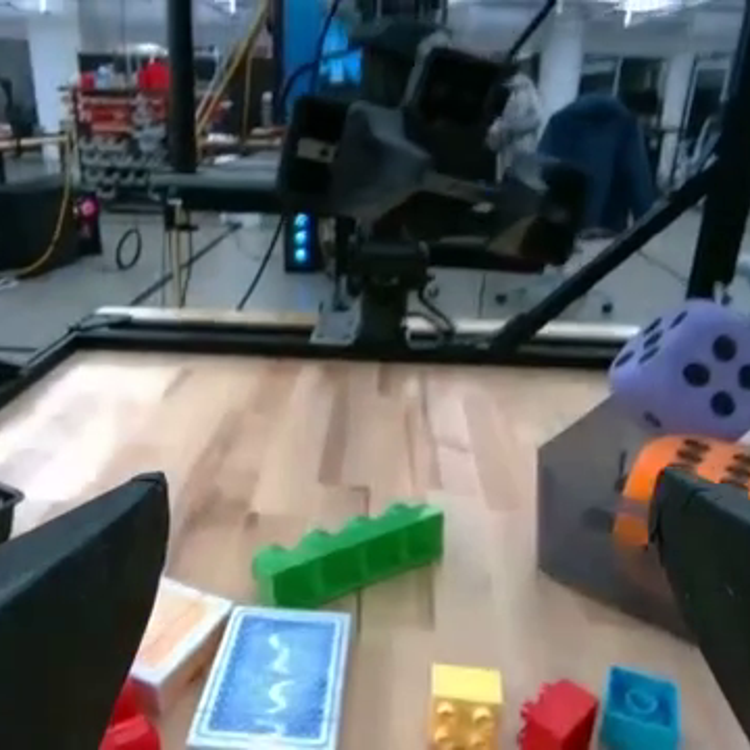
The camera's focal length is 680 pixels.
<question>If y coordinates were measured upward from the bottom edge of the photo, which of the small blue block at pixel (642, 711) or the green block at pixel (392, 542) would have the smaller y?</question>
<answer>The small blue block.</answer>
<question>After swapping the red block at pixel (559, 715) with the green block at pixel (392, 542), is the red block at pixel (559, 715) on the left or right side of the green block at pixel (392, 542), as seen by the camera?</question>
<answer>Left.</answer>
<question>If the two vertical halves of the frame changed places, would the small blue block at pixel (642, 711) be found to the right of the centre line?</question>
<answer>No.</answer>
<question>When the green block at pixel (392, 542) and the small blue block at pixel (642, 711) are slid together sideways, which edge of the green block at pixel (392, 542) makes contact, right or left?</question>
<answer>Right.</answer>
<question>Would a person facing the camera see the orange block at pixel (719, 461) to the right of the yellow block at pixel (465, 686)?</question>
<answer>No.</answer>
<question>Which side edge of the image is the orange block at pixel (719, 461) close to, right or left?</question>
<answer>Right.</answer>
